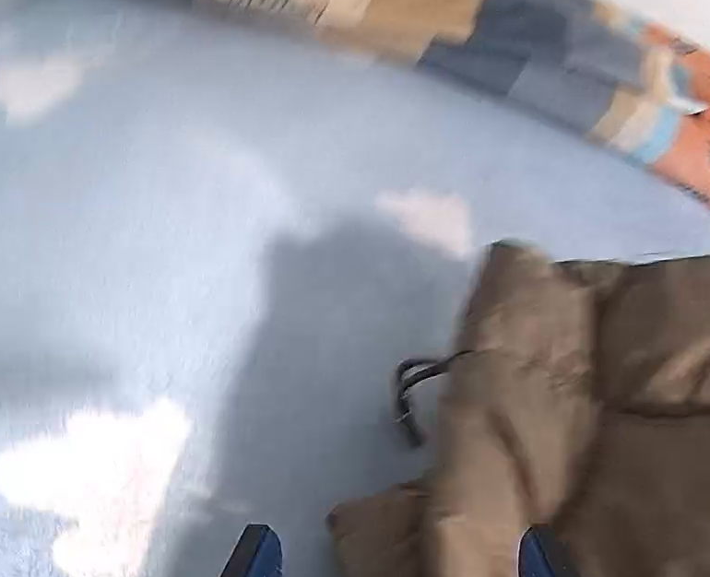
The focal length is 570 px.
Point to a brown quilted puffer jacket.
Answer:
[685,475]

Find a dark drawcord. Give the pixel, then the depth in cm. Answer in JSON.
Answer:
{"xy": [404, 382], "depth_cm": 32.5}

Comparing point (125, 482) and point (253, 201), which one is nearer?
point (125, 482)

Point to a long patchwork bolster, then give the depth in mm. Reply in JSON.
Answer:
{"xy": [455, 14], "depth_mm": 592}

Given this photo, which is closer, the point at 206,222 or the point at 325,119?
the point at 206,222

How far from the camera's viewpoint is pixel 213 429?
302 millimetres

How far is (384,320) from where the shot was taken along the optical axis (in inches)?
15.21

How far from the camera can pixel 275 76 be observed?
0.572 meters

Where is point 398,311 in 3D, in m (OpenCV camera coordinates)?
(0.030, 0.016, 0.396)

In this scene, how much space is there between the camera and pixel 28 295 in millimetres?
325

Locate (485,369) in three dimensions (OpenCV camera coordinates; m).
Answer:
(0.053, 0.032, 0.226)

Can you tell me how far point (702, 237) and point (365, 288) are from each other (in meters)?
0.488

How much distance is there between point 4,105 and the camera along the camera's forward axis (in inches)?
17.59

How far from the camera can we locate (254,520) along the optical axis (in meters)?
0.273

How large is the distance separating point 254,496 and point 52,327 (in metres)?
0.164

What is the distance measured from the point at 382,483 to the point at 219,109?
1.228ft

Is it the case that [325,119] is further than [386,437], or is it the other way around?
[325,119]

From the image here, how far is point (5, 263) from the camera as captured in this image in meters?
0.336

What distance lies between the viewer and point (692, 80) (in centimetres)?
64.0

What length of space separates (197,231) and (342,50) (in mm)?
346
